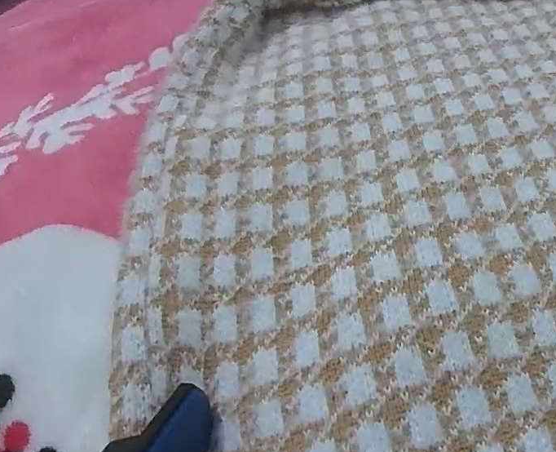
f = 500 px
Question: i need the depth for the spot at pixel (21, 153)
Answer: ~224 millimetres

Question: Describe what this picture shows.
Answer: A tan-and-white checked knit fabric item lies on a pink cloth with white designs, with a dark blue and black gripper tip at the bottom edge.

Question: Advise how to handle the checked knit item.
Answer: Pinch it gently by a folded edge and lift slowly so the knit doesn't snag or stretch.

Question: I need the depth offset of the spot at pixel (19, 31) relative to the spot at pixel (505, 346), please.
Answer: ~278 millimetres

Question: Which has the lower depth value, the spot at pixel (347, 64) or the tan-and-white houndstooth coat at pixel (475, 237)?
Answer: the tan-and-white houndstooth coat at pixel (475, 237)

